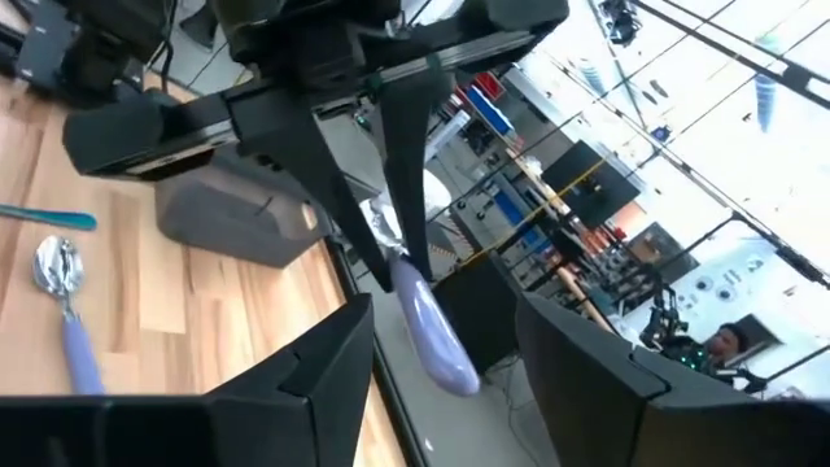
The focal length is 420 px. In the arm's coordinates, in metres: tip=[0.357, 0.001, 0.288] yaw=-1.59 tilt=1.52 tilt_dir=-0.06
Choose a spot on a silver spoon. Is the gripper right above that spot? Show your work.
Silver spoon: at (59, 267)
Going straight down, the gripper lands: below the picture
Offset right in the picture ≈ -0.150 m
Offset up in the picture ≈ 0.208 m
Picture right, in the arm's axes = (cos(yaw), sin(yaw)) = (cos(-1.59), sin(-1.59)) = (-0.019, -1.000)
Picture up, in the arm's axes = (-sin(yaw), cos(yaw)) = (1.000, -0.019)
Move = offset right × picture right + offset up × picture up = -0.150 × (-0.019, -1.000) + 0.208 × (1.000, -0.019) = (0.211, 0.146) m
Goal = tip + move = (0.357, 0.001) + (0.211, 0.146) = (0.568, 0.147) m
Distance to move = √(0.211² + 0.146²) = 0.257 m
Lined up (within 0.02 m)? 0.257 ≥ 0.02, so no
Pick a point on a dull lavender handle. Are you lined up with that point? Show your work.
Dull lavender handle: at (87, 384)
Going straight down, the gripper lands: below the picture
Offset right in the picture ≈ -0.071 m
Offset up in the picture ≈ 0.145 m
Picture right, in the arm's axes = (cos(yaw), sin(yaw)) = (cos(-1.59), sin(-1.59)) = (-0.019, -1.000)
Picture up, in the arm's axes = (-sin(yaw), cos(yaw)) = (1.000, -0.019)
Move = offset right × picture right + offset up × picture up = -0.071 × (-0.019, -1.000) + 0.145 × (1.000, -0.019) = (0.146, 0.068) m
Goal = tip + move = (0.357, 0.001) + (0.146, 0.068) = (0.503, 0.069) m
Distance to move = √(0.146² + 0.068²) = 0.161 m
Lined up (within 0.02 m)? 0.161 ≥ 0.02, so no
